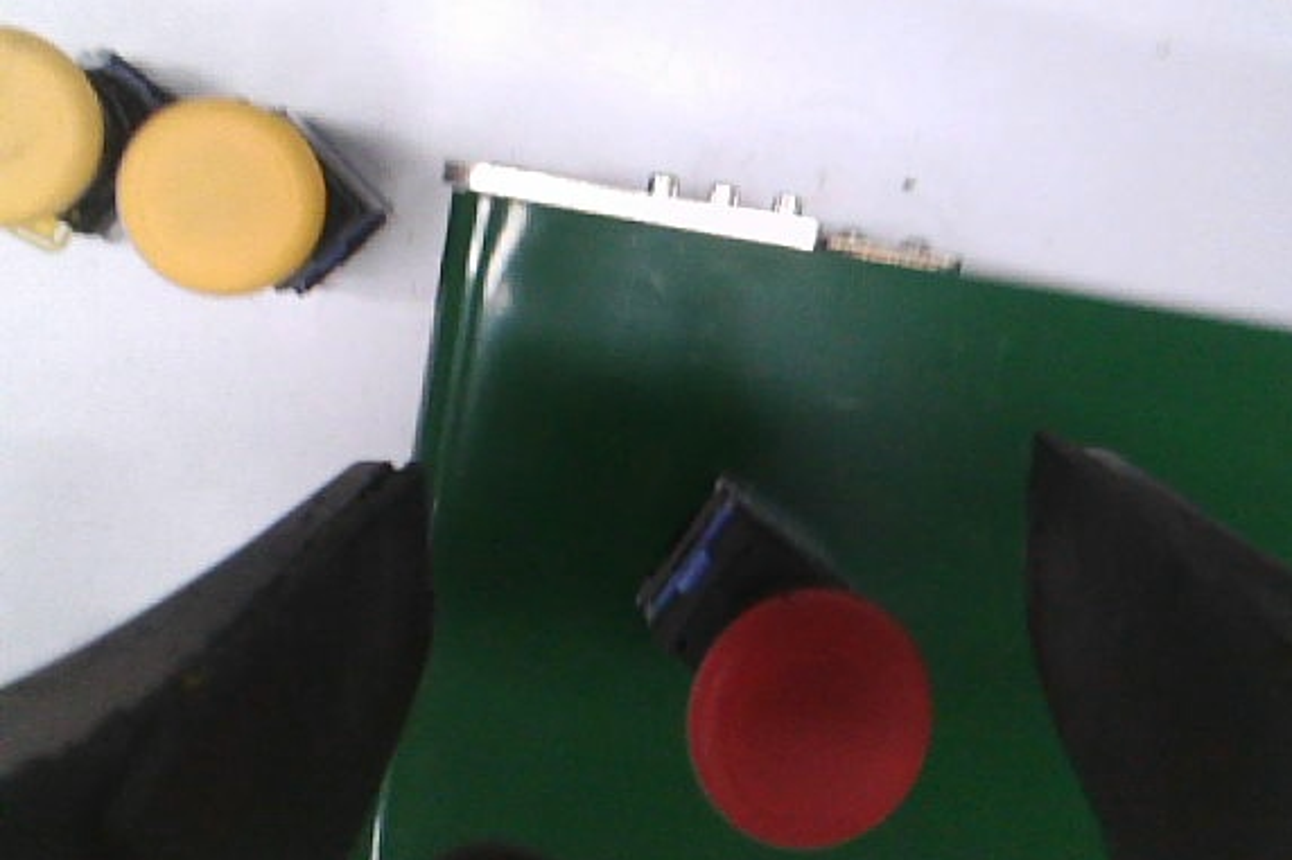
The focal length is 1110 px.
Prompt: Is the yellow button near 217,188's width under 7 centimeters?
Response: yes

